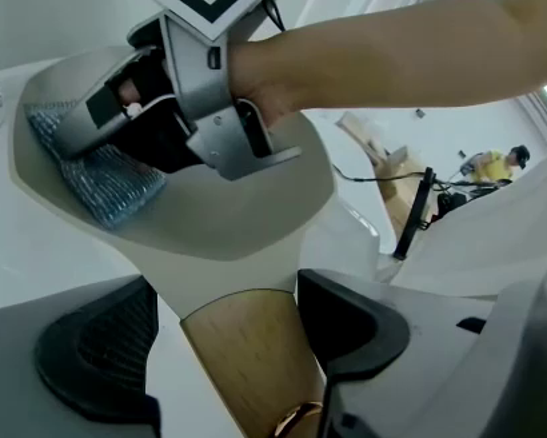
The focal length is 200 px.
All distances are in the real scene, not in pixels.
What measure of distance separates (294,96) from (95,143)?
136 millimetres

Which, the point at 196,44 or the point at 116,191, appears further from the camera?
the point at 116,191

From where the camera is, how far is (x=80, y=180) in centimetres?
10.5

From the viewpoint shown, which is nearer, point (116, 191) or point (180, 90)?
point (180, 90)

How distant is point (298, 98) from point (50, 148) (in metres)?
0.185

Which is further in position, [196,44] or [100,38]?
[100,38]

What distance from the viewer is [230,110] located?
0.100 meters

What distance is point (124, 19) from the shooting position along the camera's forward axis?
21.1 centimetres

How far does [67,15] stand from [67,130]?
1.199 feet

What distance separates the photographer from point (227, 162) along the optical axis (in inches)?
4.89

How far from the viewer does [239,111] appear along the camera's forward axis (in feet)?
0.378

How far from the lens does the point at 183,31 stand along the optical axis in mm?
62

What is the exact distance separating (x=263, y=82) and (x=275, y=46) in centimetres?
2.5

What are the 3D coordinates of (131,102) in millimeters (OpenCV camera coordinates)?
(-79, -65, 82)

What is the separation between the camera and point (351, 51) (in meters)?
0.098

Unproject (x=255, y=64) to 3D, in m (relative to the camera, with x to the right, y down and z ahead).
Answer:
(-0.007, -0.092, 0.099)

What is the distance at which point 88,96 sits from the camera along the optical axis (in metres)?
0.069
